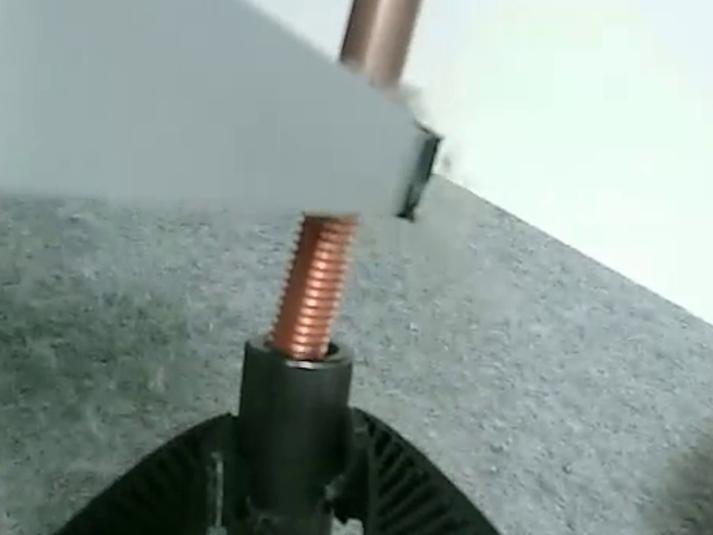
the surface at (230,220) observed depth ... 0.405 m
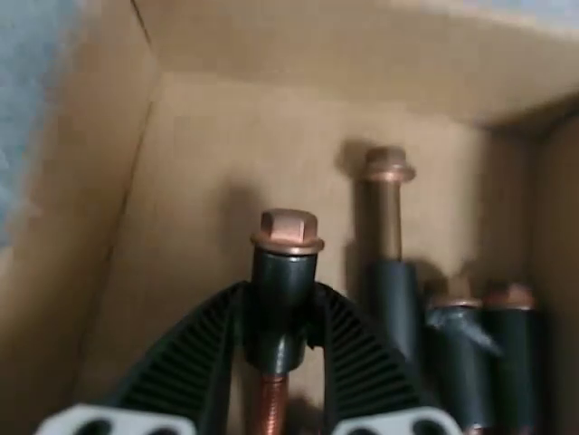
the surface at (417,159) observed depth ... 0.169 m
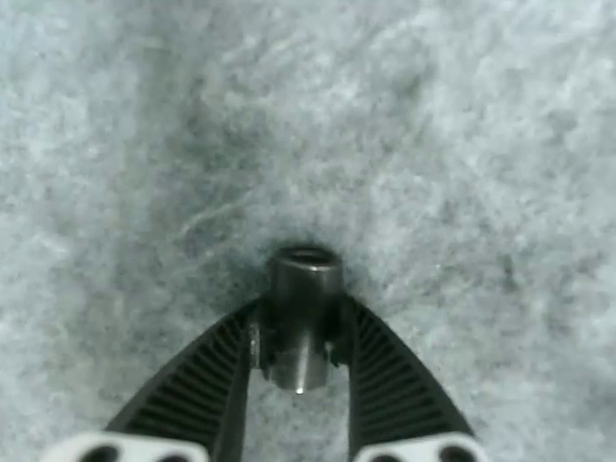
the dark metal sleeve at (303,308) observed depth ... 0.111 m
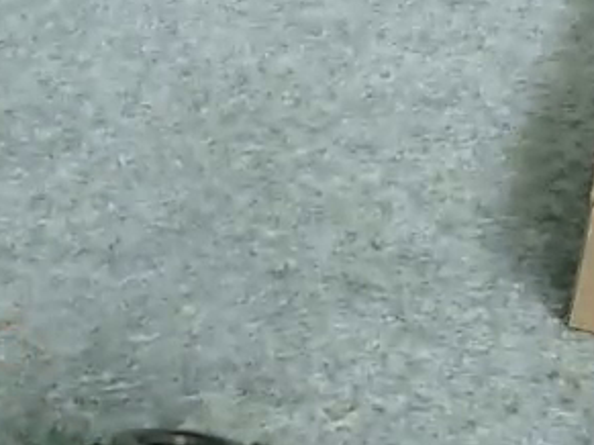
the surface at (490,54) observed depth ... 0.361 m
